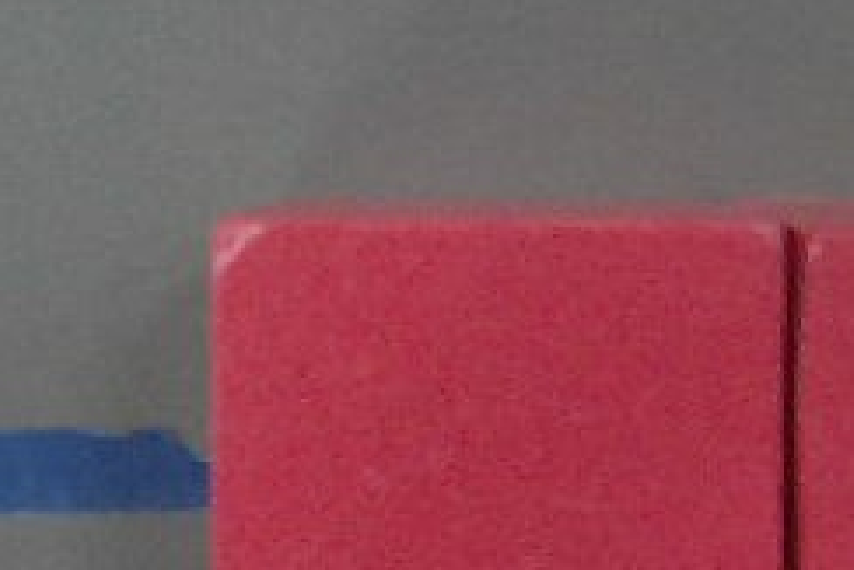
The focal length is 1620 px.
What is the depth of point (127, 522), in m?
0.191
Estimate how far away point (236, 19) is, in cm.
18.7
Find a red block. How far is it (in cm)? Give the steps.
Location: (498, 424)
Edge pixels: (215, 505), (782, 505)
Size in the image = 782 − 215 = 567 px
Real size ≈ 4.9 cm
Distance = focal length × real size / size in the image = 1620 × 4.9 / 567 = 14.0 cm
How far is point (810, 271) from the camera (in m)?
0.140
